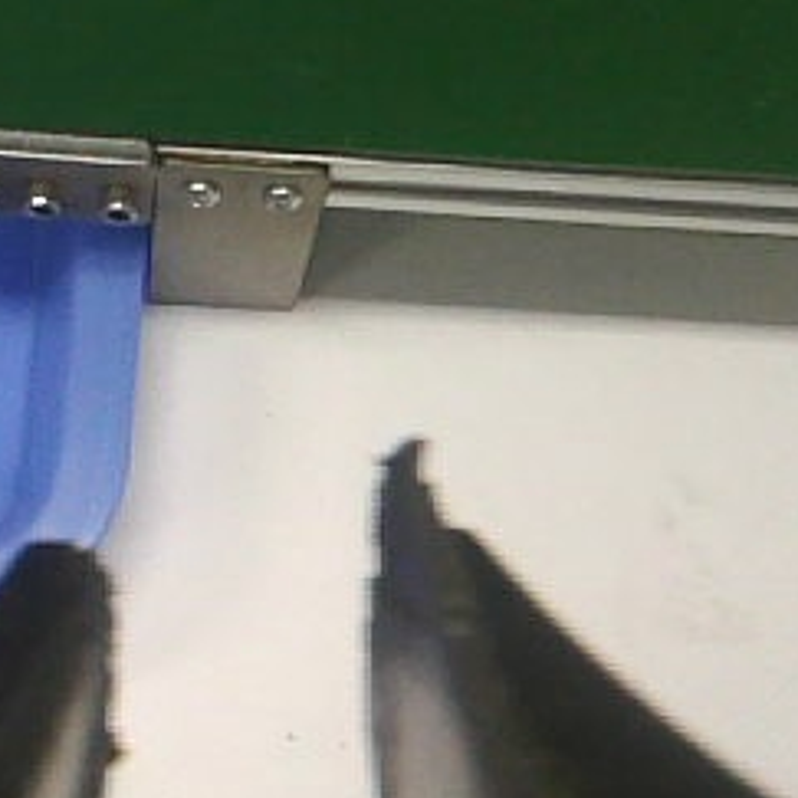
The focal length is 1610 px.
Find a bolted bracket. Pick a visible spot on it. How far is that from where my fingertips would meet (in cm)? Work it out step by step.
Where the fingertips would meet: at (236, 733), depth ≈ 11.6 cm
Bolted bracket: at (234, 221), depth ≈ 31.7 cm
Ahead = object depth - fingertip depth = 31.7 - 11.6 = 20.1 cm
Right of the fingertips ≈ -0.1 cm
Down from the fingertips ≈ -4.3 cm
Distance = √(ahead² + right² + down²) = √(20.1² + (-0.1)² + (-4.3)²) = 20.6 cm
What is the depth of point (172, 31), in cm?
30.6
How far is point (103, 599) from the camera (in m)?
0.108
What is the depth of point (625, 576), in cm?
34.8
